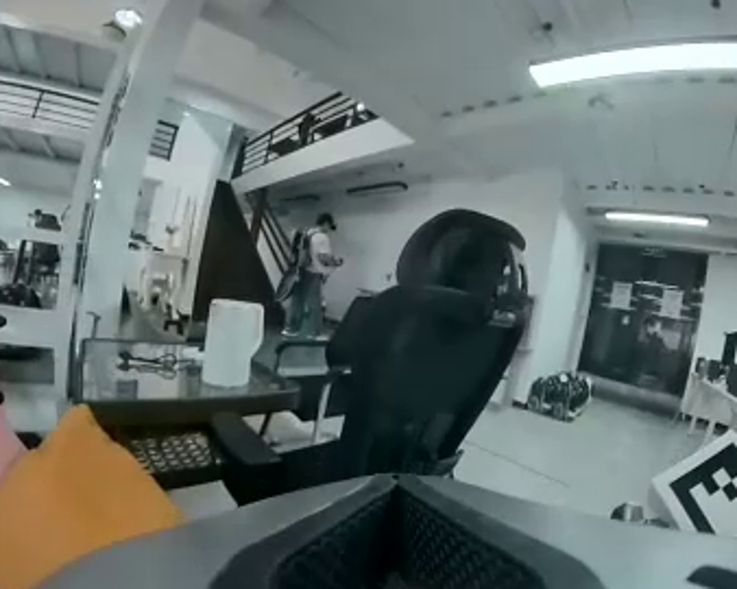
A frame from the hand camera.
1. Check which of the point at (275, 171) and the point at (208, 387) is farther from the camera.
point at (275, 171)
2. I need to know: is the point at (417, 315) nearer the camera than the point at (613, 286) is? Answer yes or no.
yes
3. Give me the depth of the point at (443, 140). In metres, please. Digits only.
3.22
